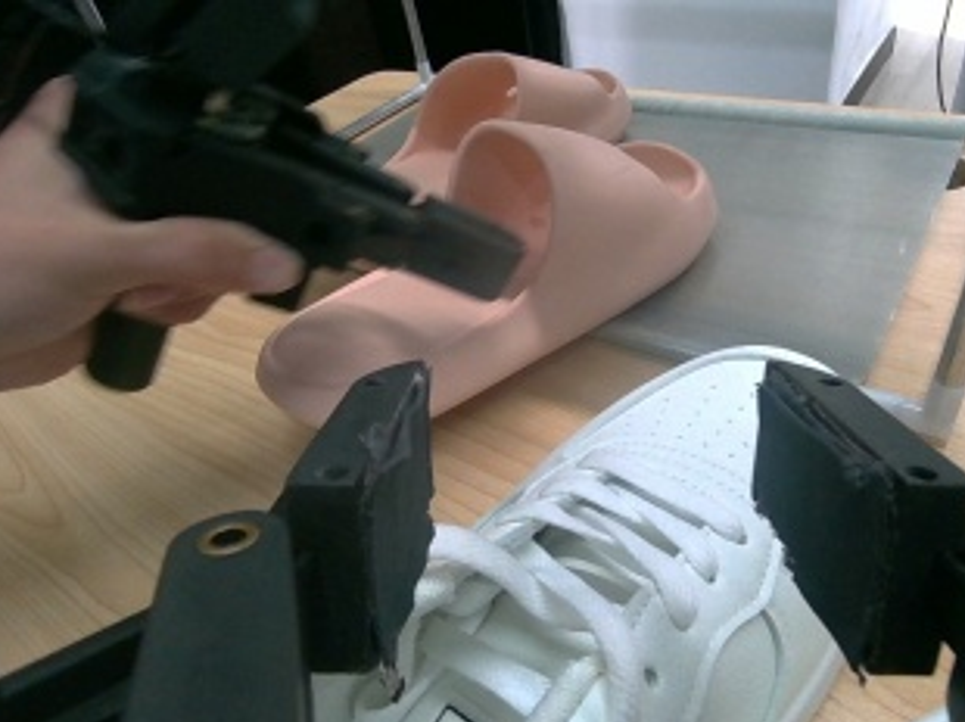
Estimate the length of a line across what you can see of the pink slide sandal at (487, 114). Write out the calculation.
True span ≈ 14.2 cm
Endpoints: (405, 140), (610, 76)
Span in the image = sqrt((610 - 405)^2 + (140 - 76)^2) = 215 px
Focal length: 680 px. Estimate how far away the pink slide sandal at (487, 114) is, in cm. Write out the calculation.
Depth = focal length * true span / span in the image = 680 * 14.2 / 215 = 44.9 cm
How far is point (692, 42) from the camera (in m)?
1.675
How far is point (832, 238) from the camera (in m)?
0.354
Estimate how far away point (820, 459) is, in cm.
8.2
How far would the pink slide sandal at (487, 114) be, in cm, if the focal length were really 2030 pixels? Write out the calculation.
Depth = focal length * true span / span in the image = 2030 * 14.2 / 215 = 134.1 cm
